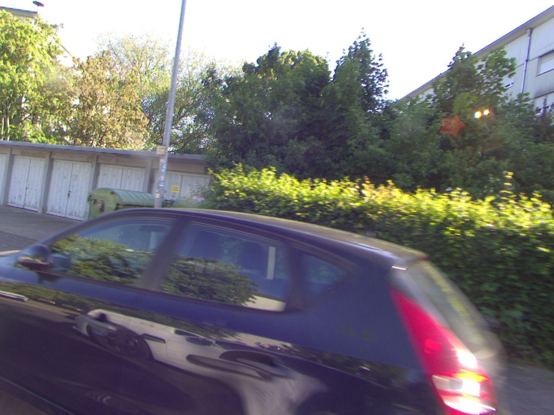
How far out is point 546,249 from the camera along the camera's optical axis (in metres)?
5.59

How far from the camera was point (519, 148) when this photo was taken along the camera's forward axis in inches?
413

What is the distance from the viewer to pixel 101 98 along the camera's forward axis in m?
25.8

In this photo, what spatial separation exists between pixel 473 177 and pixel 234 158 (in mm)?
6449

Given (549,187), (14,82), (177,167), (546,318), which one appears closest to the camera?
(546,318)

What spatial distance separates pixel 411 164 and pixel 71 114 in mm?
21317

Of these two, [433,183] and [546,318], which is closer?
[546,318]

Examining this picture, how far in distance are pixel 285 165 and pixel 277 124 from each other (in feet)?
3.72

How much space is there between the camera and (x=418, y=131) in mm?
10875

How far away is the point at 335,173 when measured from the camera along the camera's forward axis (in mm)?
12163

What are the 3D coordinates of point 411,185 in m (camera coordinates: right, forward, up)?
(3.43, 11.23, 0.56)

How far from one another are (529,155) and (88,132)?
78.1 feet

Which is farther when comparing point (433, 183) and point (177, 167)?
point (177, 167)

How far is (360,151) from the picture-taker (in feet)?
38.7

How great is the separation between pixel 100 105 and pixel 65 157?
1102 centimetres

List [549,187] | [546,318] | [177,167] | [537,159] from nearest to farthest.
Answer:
[546,318] → [537,159] → [549,187] → [177,167]

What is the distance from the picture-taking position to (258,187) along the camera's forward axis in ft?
26.0

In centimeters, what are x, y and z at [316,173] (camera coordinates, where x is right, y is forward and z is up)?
(114, 1263, 96)

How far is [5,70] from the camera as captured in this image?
2641 centimetres

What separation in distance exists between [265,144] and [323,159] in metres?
2.75

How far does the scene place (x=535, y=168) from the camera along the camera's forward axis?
34.3ft

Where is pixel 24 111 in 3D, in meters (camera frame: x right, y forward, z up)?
(-20.90, 32.99, 7.67)

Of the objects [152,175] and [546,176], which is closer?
[546,176]
